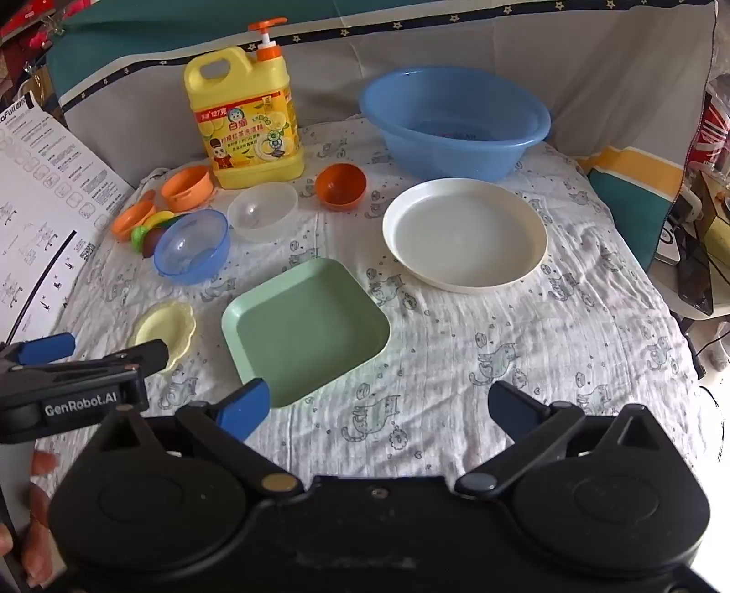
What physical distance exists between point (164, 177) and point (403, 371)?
2.004 feet

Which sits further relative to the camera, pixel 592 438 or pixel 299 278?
pixel 299 278

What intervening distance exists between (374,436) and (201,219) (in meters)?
0.333

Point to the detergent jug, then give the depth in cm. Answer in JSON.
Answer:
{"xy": [243, 123], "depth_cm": 40.1}

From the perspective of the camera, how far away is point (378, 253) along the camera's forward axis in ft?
1.231

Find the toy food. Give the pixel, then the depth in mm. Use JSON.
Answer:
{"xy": [153, 231], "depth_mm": 413}

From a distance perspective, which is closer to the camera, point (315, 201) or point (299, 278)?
point (299, 278)

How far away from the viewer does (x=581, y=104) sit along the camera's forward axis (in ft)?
1.469

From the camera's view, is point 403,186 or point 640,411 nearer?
point 640,411

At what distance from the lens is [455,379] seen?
0.902 ft

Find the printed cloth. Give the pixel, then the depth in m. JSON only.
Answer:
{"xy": [525, 346], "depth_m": 0.285}

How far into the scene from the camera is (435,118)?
1.748ft

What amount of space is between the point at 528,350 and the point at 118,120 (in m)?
0.857

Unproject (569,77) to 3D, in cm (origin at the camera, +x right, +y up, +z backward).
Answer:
(32.9, 38.5, -41.9)

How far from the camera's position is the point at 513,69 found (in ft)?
1.461

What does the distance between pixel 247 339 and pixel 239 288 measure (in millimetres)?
72

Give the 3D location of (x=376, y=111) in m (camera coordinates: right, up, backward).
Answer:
(-0.003, 0.275, -0.435)

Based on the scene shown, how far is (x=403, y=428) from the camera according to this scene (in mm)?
254

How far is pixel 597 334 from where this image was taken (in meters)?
0.285

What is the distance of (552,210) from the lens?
403mm
